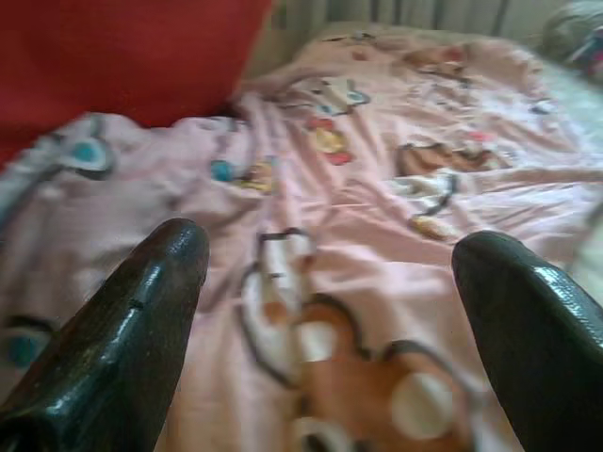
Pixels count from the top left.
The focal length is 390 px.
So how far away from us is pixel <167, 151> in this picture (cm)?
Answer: 41.6 centimeters
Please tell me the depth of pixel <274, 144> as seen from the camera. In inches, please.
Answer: 21.7 inches
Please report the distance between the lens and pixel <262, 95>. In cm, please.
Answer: 80.4 centimeters
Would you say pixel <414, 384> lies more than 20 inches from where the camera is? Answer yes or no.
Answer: No
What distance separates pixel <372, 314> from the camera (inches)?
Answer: 12.3 inches
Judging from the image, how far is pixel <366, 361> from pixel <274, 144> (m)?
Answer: 0.353 meters
